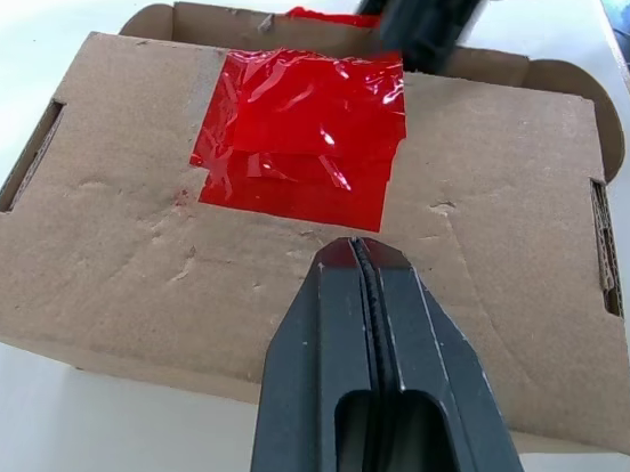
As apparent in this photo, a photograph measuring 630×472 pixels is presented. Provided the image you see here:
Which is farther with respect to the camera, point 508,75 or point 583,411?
point 508,75

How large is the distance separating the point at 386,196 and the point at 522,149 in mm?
42

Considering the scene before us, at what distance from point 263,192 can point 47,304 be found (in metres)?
0.054

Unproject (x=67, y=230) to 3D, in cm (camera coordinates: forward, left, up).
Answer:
(10.7, 5.8, 0.1)

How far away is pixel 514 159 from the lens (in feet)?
0.387

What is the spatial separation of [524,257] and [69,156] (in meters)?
0.117

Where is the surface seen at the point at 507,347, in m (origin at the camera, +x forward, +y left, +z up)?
(0.095, -0.041, -0.024)

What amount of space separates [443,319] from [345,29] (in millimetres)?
90

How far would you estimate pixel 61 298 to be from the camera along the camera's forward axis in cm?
10.0

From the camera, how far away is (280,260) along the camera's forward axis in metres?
0.104

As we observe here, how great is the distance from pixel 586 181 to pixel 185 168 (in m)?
0.104

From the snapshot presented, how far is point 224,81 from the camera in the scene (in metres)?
0.125

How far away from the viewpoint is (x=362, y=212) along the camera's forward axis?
108mm

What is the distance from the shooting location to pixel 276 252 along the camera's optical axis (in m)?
0.105

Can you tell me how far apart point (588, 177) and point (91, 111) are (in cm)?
13.6

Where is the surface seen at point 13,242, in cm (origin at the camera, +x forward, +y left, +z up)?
(10.6, 7.1, -0.1)

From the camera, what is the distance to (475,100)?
126 mm

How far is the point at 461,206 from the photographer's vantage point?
4.37 inches

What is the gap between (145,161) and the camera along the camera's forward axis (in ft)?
0.379
